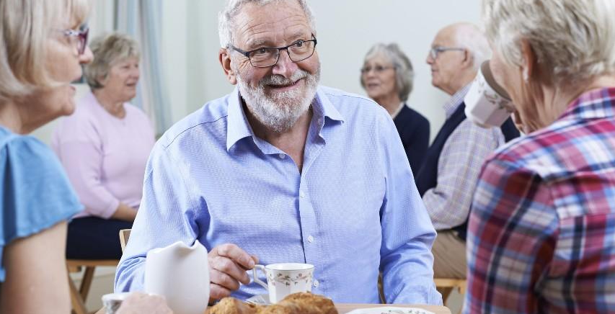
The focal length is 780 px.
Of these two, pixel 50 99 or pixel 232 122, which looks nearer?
pixel 50 99

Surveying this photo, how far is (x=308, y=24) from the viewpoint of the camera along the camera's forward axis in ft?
6.31

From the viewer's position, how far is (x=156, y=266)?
1.33 m

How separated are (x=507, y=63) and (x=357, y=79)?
13.1 ft

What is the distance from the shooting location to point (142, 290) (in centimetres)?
159

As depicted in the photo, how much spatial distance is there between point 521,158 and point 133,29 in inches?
168

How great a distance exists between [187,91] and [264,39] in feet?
12.7

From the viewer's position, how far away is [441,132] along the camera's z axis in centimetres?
335

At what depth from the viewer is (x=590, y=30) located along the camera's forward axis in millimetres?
1073

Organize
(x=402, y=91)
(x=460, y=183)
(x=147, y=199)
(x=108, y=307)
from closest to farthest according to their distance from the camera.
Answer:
1. (x=108, y=307)
2. (x=147, y=199)
3. (x=460, y=183)
4. (x=402, y=91)

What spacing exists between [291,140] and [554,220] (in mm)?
983

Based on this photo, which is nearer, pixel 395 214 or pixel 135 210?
pixel 395 214

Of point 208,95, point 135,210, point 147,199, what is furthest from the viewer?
point 208,95

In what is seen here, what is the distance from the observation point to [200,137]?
6.16 ft

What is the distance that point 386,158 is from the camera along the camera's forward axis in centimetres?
193

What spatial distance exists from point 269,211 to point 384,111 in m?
0.44

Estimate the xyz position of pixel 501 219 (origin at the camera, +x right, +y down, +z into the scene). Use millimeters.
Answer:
(256, 82, 1023)

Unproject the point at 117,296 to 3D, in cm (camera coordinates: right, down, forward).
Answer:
(-30, 22, 122)

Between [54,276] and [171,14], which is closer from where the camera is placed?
[54,276]

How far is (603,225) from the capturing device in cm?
101

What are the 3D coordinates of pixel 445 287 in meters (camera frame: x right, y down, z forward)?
(0.64, 0.61, 3.63)

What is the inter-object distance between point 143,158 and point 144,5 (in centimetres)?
145

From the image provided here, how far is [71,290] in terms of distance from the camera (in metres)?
3.65
